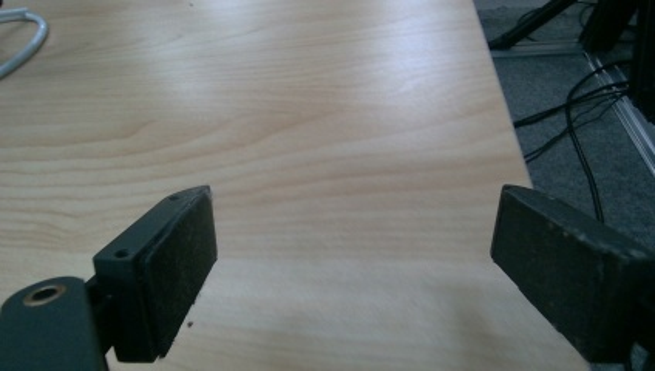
Let me know how far beyond the point at column 504, row 102 the point at column 226, row 68 sits along the viewing direction. Answer in inches.
2.1 inches
am i right that the point at column 522, row 42 is further from camera than the point at column 190, row 39
yes
Is it the point at column 620, row 88 or the point at column 158, row 251 that's closer to the camera?
the point at column 158, row 251
I'd like the distance from the camera to the point at column 104, row 53. Answer in inches.
10.3 inches
Give an estimate of the distance between the point at column 504, row 102 and the point at column 104, row 53. Answer in inches.
11.3 inches
